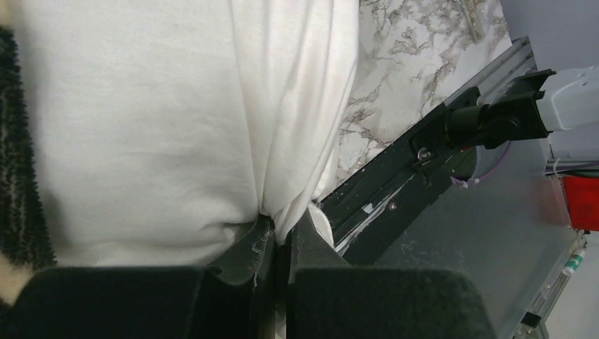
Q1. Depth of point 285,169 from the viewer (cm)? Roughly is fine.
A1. 12 centimetres

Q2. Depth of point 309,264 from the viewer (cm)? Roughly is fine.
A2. 8 centimetres

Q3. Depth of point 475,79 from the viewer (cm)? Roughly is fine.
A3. 55 centimetres

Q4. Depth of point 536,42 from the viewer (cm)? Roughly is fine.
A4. 62 centimetres

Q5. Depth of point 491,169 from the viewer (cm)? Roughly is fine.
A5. 58 centimetres

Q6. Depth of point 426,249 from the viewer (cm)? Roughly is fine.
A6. 49 centimetres

